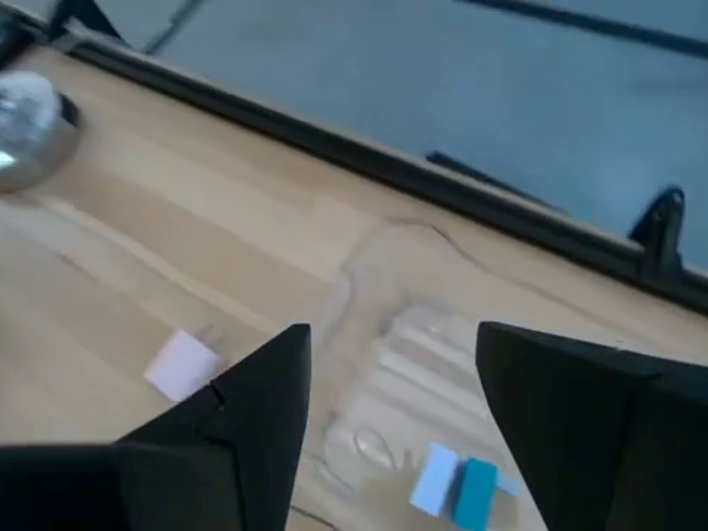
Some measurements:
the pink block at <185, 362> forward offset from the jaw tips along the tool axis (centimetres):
20
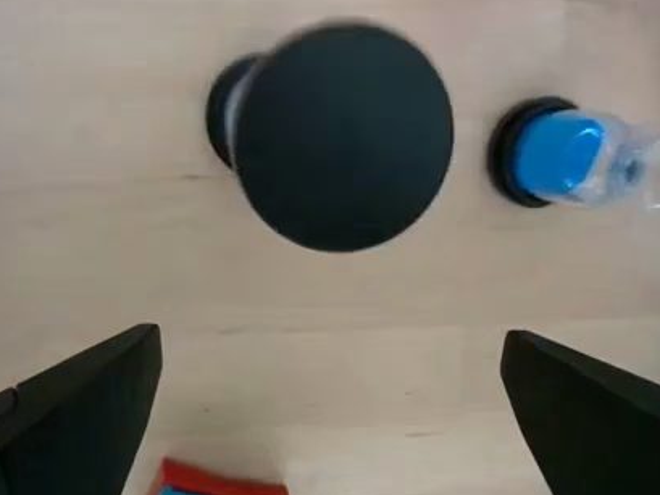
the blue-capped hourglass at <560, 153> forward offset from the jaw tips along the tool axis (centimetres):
10
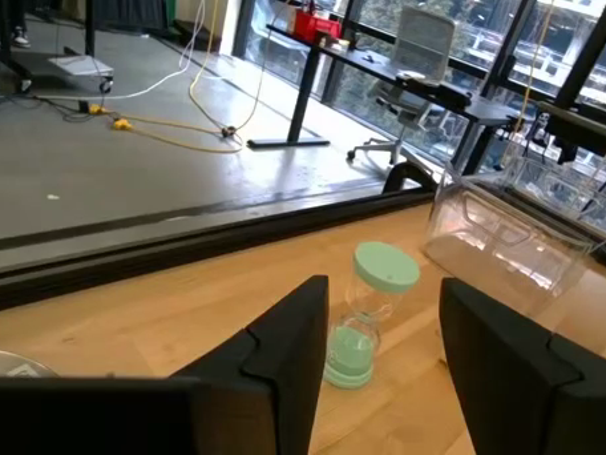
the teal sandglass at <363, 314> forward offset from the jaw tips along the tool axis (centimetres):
15
